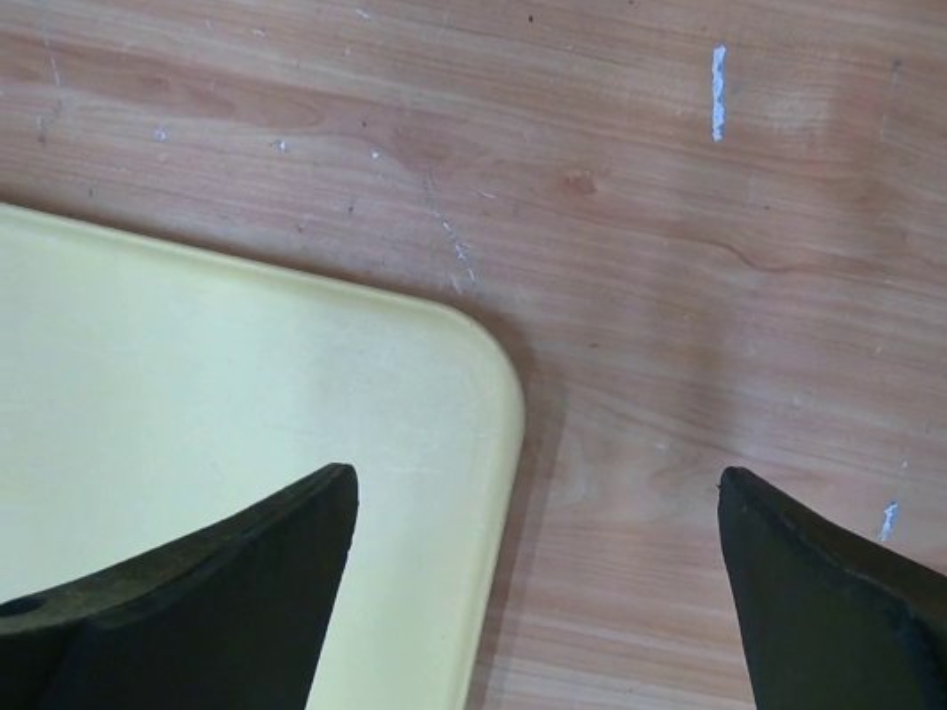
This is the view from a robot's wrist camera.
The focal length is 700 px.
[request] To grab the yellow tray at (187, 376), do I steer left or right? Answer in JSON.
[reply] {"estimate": "left"}
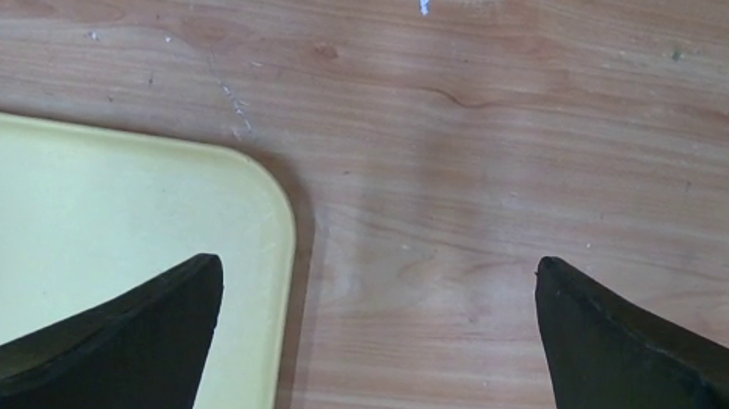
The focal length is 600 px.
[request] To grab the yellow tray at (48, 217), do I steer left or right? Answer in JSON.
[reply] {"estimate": "left"}
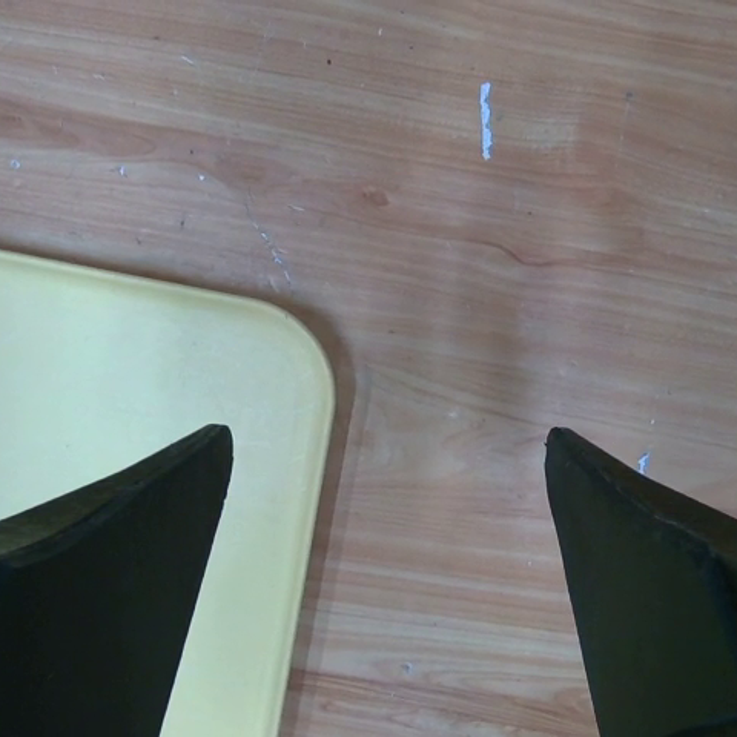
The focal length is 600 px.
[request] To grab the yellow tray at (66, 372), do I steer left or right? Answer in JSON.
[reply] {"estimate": "left"}
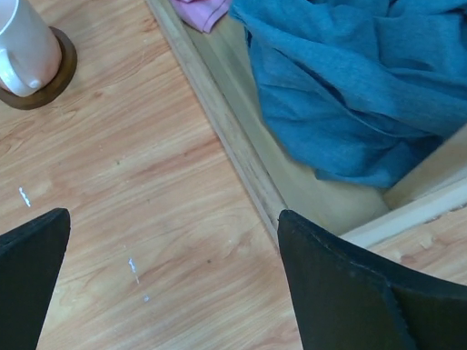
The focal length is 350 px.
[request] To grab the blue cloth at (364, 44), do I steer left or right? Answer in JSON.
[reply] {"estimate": "right"}
